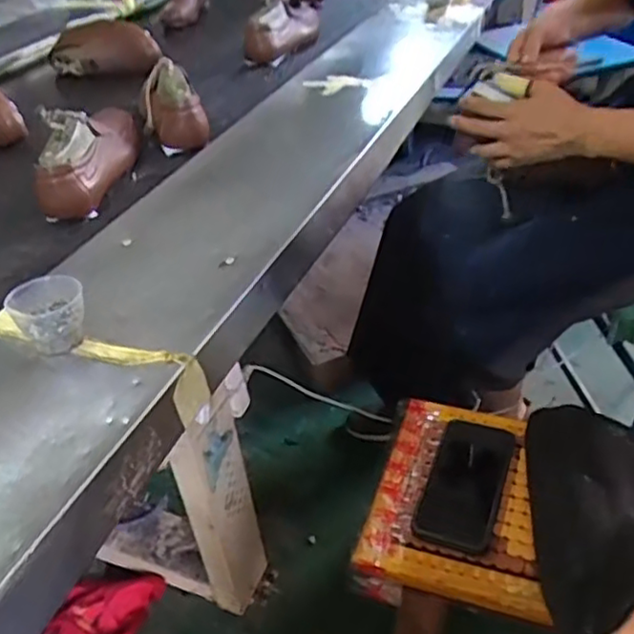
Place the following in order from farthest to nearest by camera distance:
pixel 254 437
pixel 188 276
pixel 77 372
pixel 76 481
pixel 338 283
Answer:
1. pixel 338 283
2. pixel 254 437
3. pixel 188 276
4. pixel 77 372
5. pixel 76 481

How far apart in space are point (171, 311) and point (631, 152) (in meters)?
0.642

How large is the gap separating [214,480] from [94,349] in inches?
15.31

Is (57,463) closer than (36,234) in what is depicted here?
Yes

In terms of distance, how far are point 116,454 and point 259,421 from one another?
0.935 m

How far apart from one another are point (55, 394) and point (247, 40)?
104.0 cm

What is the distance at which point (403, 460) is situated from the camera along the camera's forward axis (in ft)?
2.556

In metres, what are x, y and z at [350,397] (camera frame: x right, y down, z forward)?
(0.078, 0.186, 1.537)

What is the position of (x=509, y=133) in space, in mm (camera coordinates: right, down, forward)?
(264, -252, 912)

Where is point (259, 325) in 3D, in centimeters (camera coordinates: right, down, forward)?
(-5.8, 0.8, 67.2)

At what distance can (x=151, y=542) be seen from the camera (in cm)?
115.0

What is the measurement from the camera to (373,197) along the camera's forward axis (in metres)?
2.280

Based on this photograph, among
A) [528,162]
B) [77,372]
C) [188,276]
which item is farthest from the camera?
[528,162]

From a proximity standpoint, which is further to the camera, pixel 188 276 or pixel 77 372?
pixel 188 276

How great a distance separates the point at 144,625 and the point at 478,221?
842 millimetres

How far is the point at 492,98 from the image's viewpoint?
3.020ft

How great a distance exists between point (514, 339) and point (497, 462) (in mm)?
681

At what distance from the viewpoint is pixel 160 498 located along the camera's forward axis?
1.215 meters

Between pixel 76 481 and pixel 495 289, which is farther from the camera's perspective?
pixel 495 289

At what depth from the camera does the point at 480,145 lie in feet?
3.062

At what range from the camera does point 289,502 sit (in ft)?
4.023

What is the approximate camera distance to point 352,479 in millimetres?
1273

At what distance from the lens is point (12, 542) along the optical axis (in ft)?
1.432
